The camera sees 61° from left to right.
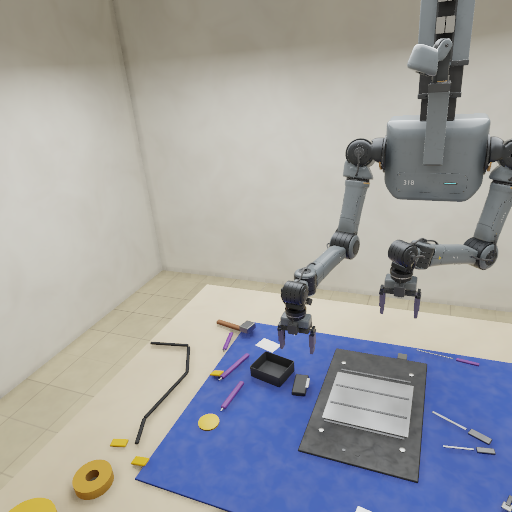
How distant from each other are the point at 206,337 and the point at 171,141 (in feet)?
7.359

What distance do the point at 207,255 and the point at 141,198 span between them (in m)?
0.776

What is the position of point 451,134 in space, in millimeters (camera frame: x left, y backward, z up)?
(-637, -1417, 396)

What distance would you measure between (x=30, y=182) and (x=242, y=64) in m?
1.672

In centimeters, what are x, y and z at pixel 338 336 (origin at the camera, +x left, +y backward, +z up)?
(-34.3, -180.8, -33.5)

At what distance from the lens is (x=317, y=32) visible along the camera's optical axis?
2881mm

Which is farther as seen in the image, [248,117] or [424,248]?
[248,117]

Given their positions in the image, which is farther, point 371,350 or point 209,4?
point 209,4

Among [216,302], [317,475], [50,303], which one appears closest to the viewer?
[317,475]

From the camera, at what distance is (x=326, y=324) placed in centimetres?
190.8

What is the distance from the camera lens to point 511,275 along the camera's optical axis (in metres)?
3.057

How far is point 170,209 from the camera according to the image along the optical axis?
3937 millimetres

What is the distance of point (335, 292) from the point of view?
11.880ft

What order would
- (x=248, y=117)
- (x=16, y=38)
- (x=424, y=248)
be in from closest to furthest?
(x=424, y=248) → (x=16, y=38) → (x=248, y=117)

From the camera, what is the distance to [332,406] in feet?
4.720

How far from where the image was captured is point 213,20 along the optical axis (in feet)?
10.176

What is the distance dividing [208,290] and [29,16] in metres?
2.062

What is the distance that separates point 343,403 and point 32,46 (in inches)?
109.64

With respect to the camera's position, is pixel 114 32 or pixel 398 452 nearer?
pixel 398 452

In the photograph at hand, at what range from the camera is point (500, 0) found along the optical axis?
8.068 ft

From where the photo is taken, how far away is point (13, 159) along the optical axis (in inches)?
105.33

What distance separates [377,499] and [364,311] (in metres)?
0.937

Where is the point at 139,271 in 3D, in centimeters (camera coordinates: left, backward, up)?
(105.5, -393.9, -14.0)
